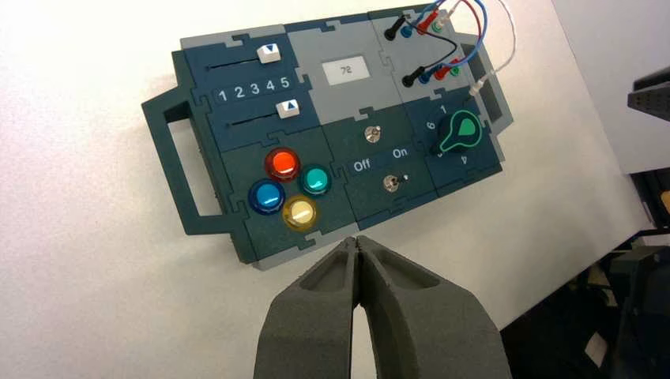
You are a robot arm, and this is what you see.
the point at x=185, y=132 vs the point at x=232, y=198, which is further away the point at x=185, y=132
Work out which of the point at x=273, y=235 and the point at x=89, y=63 is closer to the camera. the point at x=273, y=235
the camera and the yellow button at x=299, y=212 more than 20 cm apart? Return a boolean. true
From this vantage point, how far off is the point at x=24, y=176? Use cm. roughly 32 cm
How much distance lies between the yellow button at x=299, y=212 and the point at x=232, y=198, point to point? Use cm. roughly 6 cm
What distance separates the point at x=187, y=262 from the camera? Use cm. roughly 36 cm
depth of the point at x=314, y=127
Use cm. roughly 34 cm
